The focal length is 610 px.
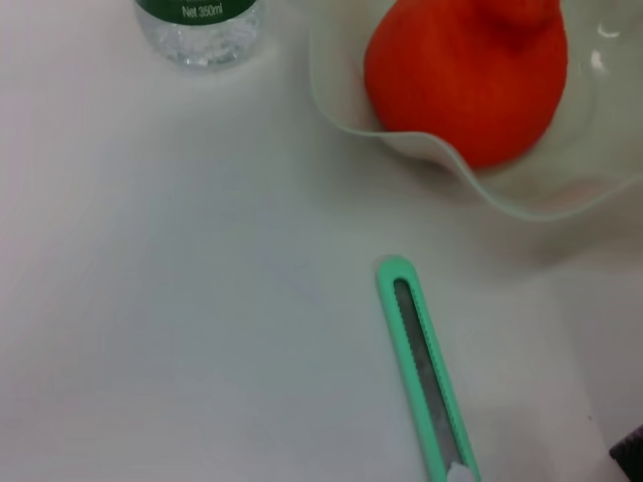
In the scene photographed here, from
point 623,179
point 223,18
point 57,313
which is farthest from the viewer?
point 223,18

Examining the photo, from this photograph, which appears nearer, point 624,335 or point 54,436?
point 54,436

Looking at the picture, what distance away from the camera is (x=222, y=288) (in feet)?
0.77

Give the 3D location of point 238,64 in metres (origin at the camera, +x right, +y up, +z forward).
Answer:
(-0.043, 0.086, 0.295)

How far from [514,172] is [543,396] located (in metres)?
0.10

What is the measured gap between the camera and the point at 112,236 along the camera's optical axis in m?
0.24

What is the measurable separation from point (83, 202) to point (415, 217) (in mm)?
137

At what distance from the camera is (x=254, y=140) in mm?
273

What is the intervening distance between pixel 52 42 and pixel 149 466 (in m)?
0.21

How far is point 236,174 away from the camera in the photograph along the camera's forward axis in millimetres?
263

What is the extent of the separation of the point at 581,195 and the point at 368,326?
0.292 ft

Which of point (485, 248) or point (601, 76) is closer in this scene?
point (485, 248)

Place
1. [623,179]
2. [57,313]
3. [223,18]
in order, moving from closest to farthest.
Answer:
[623,179], [57,313], [223,18]

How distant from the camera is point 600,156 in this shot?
276 mm

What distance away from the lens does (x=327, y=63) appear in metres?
0.24

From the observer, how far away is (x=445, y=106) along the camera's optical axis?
235 millimetres

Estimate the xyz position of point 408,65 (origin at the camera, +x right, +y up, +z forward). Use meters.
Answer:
(0.031, 0.069, 0.239)

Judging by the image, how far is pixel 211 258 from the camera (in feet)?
0.79

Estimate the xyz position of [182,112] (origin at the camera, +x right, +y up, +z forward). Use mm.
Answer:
(-67, 59, 278)

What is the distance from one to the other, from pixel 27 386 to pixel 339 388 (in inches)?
4.26

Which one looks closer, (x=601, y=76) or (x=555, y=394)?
(x=555, y=394)

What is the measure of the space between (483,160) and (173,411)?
6.05 inches

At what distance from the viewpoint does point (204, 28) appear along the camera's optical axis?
0.880 feet
